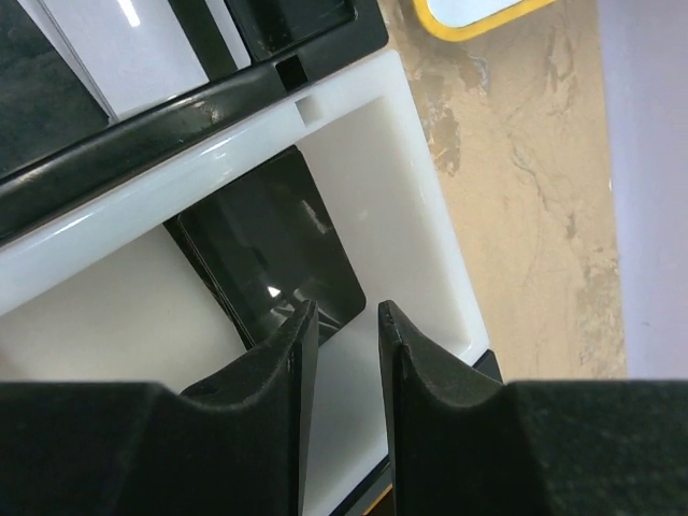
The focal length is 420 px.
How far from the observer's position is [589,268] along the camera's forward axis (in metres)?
0.372

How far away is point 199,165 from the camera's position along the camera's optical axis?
0.095m

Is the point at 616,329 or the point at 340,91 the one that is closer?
the point at 340,91

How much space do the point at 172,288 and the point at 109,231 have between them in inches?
3.37

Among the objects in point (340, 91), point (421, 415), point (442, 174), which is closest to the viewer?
point (421, 415)

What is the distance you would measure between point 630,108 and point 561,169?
0.099 meters

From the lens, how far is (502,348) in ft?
1.041

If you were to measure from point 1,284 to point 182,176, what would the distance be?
0.129 feet

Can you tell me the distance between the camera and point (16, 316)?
14.2 centimetres

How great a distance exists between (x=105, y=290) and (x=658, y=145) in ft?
1.367

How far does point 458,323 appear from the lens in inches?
6.35

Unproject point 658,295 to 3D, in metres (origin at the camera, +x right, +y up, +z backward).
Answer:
(0.309, -0.031, -0.420)

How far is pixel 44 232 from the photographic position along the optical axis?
0.266 ft

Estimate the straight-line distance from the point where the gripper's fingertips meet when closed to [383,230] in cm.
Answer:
3.3

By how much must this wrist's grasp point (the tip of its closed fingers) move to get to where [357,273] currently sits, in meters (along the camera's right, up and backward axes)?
(0.004, 0.011, -0.048)

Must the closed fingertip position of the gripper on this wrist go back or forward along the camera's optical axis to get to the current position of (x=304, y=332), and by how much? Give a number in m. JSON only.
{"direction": "back", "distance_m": 0.039}

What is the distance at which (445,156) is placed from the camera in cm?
24.8

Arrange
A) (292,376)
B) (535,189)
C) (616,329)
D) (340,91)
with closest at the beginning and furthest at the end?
1. (292,376)
2. (340,91)
3. (535,189)
4. (616,329)

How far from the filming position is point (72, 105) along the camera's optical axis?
0.462ft

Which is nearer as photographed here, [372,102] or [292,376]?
[292,376]

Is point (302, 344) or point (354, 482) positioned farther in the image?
point (354, 482)

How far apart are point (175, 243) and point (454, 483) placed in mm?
135

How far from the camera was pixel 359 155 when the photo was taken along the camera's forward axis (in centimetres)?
14.3

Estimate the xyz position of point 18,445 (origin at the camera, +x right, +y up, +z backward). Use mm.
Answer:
(-25, -14, -32)

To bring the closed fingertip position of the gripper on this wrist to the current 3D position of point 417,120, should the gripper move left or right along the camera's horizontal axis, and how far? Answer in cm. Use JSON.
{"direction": "right", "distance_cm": 2.1}

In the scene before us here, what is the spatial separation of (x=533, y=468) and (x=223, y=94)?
95mm

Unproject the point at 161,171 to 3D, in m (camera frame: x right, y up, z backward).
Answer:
(-0.041, 0.020, -0.091)
